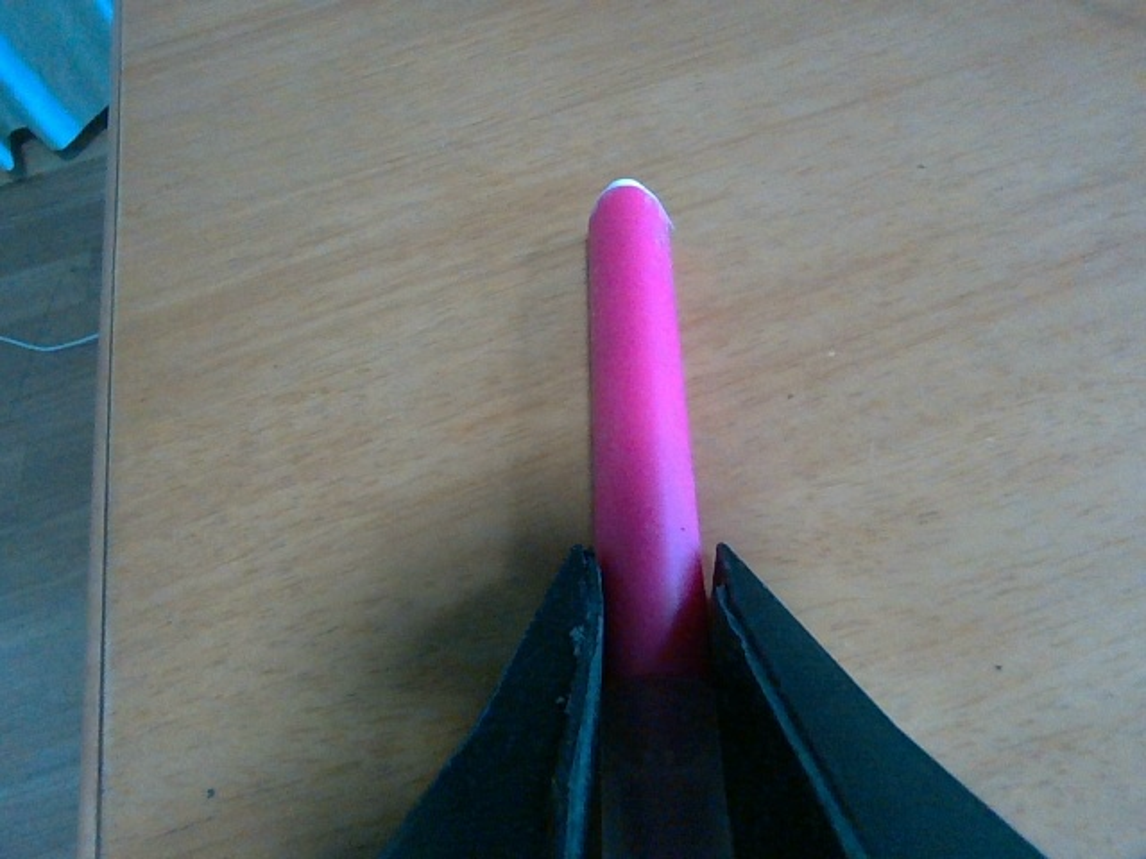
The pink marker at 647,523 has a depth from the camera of 10 cm.
